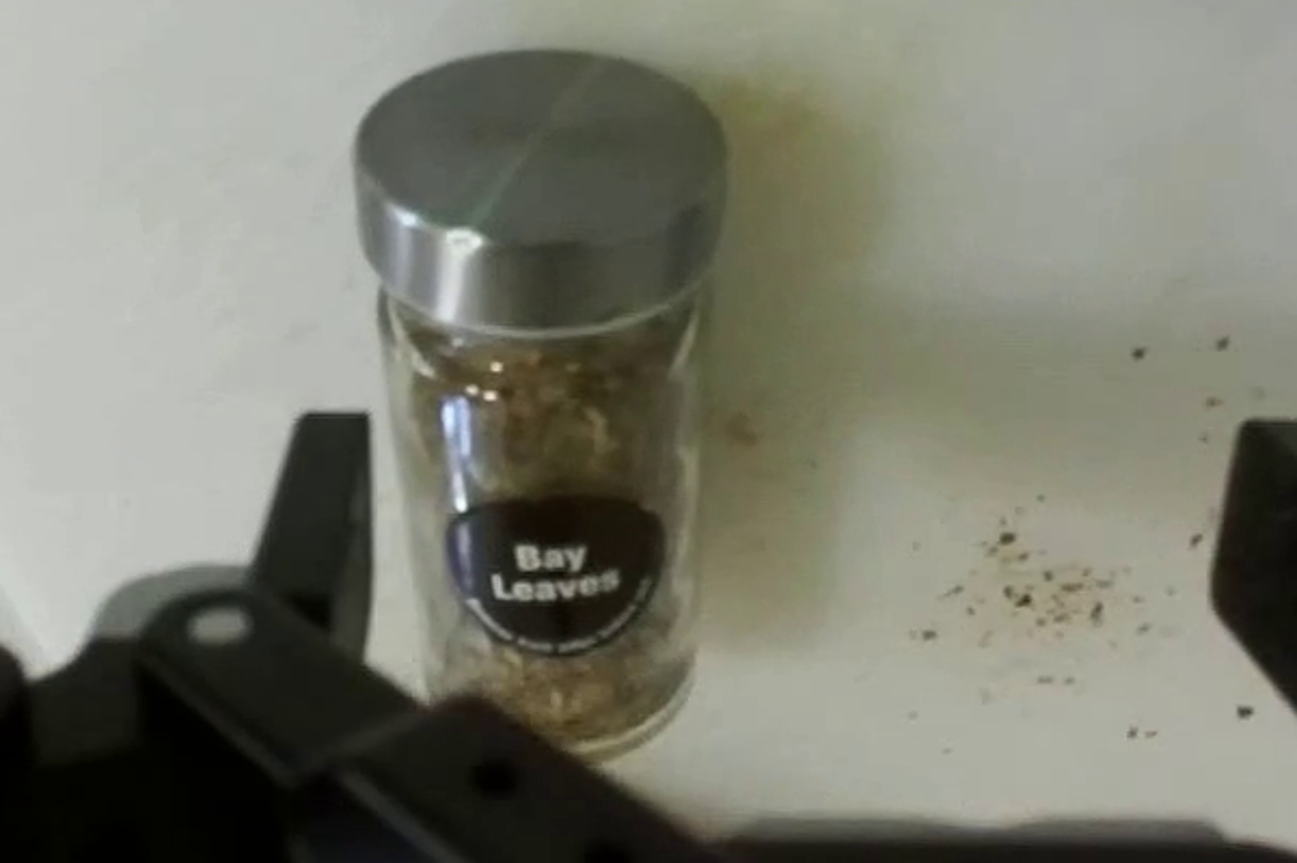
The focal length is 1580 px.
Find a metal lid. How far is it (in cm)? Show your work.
Pixel: (542, 156)
Edge pixels: (357, 190), (724, 190)
Span in pixels = 724 - 357 = 367 px
Physical span: about 4.3 cm
Distance = focal length * physical span / span in pixels = 1580 * 4.3 / 367 = 18.5 cm
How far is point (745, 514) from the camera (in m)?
0.261
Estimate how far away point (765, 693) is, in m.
0.290
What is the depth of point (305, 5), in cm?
20.9
